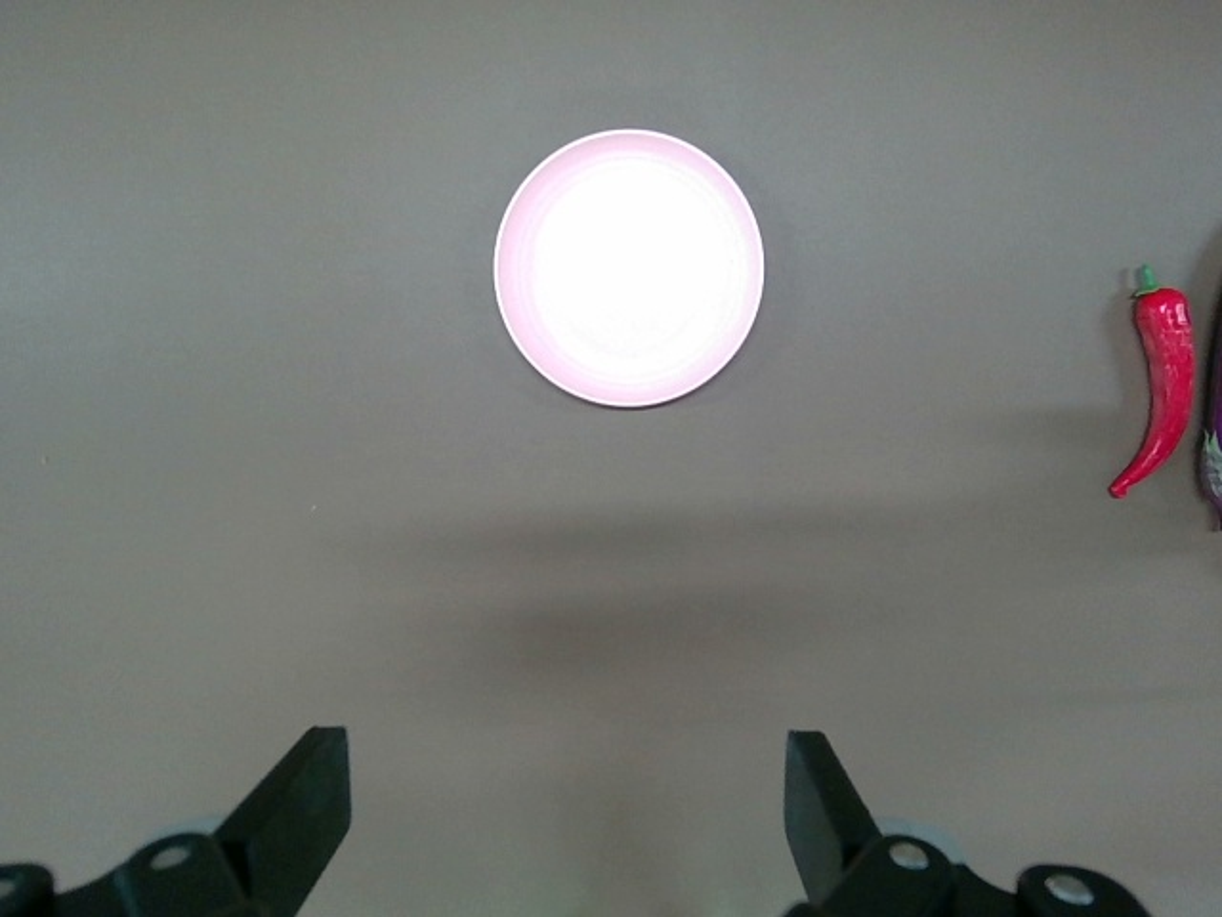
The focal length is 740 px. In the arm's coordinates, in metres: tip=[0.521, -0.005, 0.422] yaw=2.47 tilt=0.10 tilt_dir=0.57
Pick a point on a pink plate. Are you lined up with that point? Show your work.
Pink plate: at (631, 253)
Where the gripper would land: (622, 445)
Gap right in the image ≈ 0.009 m
Gap up in the image ≈ 0.146 m
Image right, in the arm's axes = (cos(yaw), sin(yaw)) = (cos(2.47), sin(2.47)) = (-0.783, 0.622)
Image up, in the arm's axes = (-sin(yaw), cos(yaw)) = (-0.622, -0.783)
Move = gap right × image right + gap up × image up = 0.009 × (-0.783, 0.622) + 0.146 × (-0.622, -0.783) = (-0.098, -0.109) m
Target = tip + move = (0.521, -0.005) + (-0.098, -0.109) = (0.423, -0.114) m
Length of the move = √((-0.098)² + (-0.109)²) = 0.147 m
Lined up (within 0.02 m)? 0.147 ≥ 0.02, so no
